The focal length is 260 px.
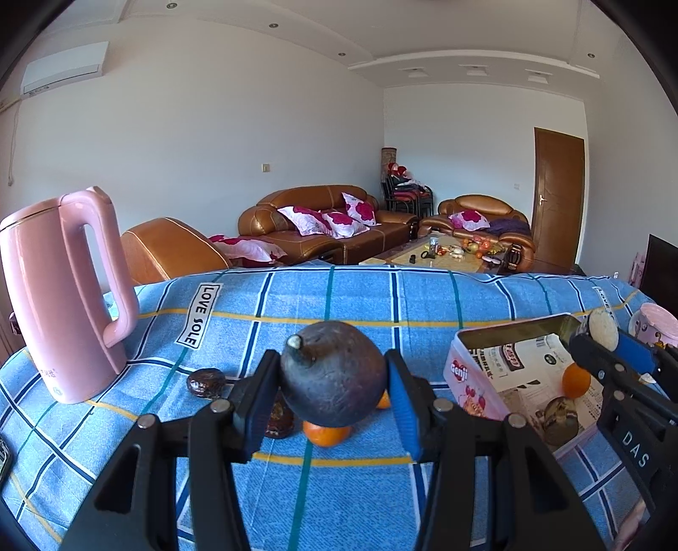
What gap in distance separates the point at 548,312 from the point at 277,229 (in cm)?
218.8

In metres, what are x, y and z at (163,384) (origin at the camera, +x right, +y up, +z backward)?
(-0.171, -0.096, -0.212)

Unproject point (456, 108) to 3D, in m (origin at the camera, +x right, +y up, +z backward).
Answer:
(1.999, 2.913, -3.041)

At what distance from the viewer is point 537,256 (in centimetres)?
309.8

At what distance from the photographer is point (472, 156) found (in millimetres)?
3216

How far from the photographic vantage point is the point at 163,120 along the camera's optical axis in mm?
1451

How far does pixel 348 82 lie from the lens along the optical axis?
294.6cm

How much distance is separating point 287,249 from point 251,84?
73.07 inches

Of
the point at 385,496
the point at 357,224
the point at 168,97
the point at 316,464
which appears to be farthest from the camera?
the point at 357,224

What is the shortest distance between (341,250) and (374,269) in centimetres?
182.6

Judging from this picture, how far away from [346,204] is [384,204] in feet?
4.147

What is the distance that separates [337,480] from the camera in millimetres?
140

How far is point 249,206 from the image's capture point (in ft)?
7.892

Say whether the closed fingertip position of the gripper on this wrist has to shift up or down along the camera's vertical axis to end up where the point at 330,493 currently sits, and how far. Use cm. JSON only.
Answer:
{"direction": "down", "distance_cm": 9.7}

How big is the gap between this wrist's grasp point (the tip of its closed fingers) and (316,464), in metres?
0.091

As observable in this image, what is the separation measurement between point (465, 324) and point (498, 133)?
168.13 inches

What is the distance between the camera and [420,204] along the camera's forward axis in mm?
3550

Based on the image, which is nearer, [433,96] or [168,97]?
[168,97]

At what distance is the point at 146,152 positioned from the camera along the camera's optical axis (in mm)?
1453

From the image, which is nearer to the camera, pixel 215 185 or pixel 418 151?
pixel 215 185

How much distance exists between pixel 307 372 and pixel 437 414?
51mm

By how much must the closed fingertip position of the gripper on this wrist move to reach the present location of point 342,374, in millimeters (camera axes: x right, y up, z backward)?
(4, 3, 36)

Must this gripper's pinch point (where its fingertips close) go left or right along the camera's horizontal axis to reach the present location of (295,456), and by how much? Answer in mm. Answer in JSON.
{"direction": "left", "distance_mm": 25}

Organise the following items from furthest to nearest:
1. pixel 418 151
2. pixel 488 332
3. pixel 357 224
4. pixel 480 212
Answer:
pixel 418 151, pixel 480 212, pixel 357 224, pixel 488 332

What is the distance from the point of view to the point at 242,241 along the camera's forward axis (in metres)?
1.353

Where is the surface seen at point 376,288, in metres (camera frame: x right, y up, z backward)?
(0.053, 0.003, -0.307)
